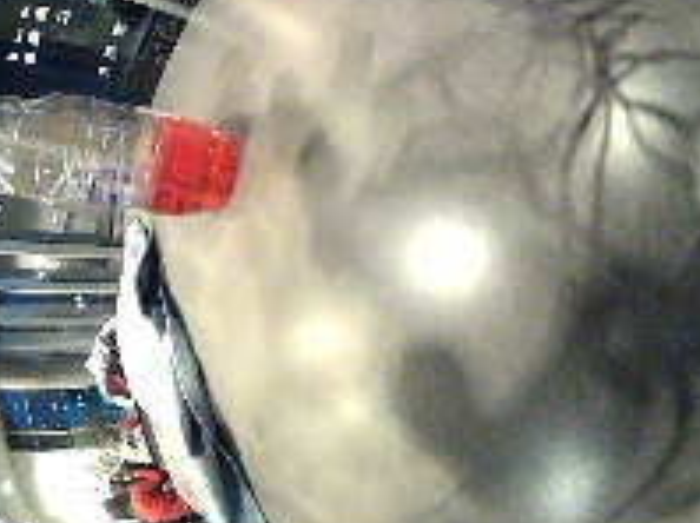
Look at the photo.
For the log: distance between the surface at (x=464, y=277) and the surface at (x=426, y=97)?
About 0.060 m
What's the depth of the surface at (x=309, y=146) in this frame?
About 0.115 m
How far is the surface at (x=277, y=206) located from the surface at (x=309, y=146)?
About 0.034 m
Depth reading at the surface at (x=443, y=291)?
About 0.075 m
